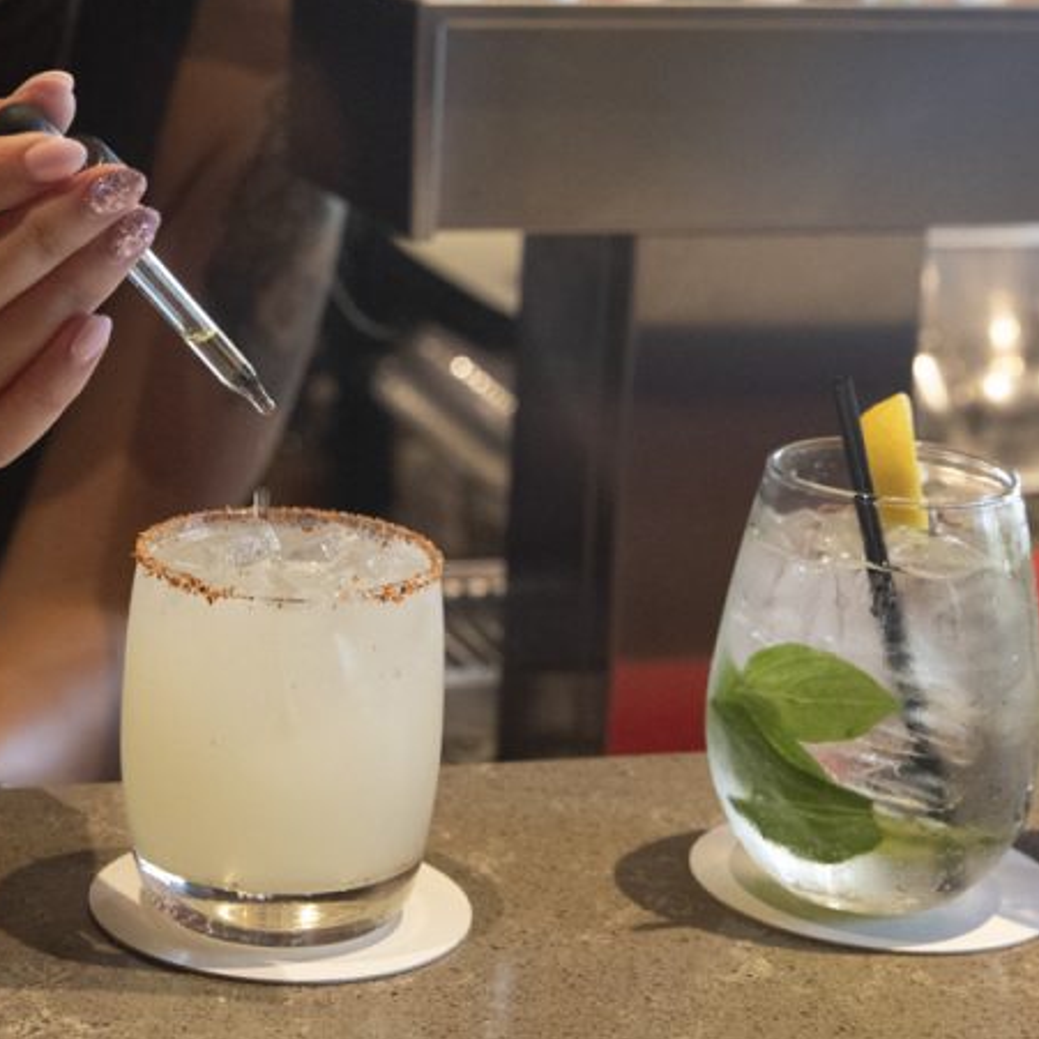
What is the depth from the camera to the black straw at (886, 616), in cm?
79.7
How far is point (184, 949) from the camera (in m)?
0.783
